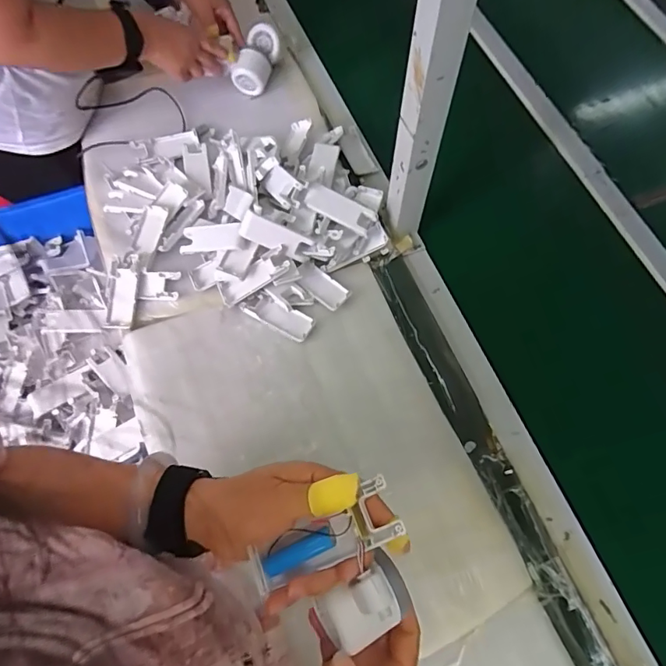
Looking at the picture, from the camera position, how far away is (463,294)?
85.7 cm

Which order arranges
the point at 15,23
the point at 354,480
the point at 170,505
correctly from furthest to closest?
the point at 15,23 → the point at 170,505 → the point at 354,480

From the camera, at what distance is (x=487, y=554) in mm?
526

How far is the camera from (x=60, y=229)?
2.837 ft

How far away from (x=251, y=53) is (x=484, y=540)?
2.631 feet

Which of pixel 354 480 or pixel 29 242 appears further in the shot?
pixel 29 242

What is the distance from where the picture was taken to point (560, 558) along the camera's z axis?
1.755 feet

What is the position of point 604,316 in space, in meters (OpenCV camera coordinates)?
(0.450, -0.025, 0.780)

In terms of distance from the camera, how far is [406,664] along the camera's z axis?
1.061 feet

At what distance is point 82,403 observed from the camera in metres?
0.68

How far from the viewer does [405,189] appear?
642 mm

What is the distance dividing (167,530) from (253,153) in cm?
58.9

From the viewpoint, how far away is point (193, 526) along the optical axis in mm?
317

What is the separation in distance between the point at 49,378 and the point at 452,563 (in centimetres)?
61.3

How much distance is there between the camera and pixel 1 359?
71.7 cm

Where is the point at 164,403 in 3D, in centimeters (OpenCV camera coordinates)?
(-22.8, 9.8, 63.8)

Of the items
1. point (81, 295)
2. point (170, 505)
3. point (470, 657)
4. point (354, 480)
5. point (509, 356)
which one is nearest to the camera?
point (354, 480)

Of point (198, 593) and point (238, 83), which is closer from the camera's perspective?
point (198, 593)

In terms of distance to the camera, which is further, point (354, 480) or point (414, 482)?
point (414, 482)

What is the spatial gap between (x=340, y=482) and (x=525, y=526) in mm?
375

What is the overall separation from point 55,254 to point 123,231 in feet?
0.89

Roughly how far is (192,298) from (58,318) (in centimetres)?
24.5

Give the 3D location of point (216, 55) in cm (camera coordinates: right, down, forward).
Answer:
(-18.9, -44.9, 79.9)
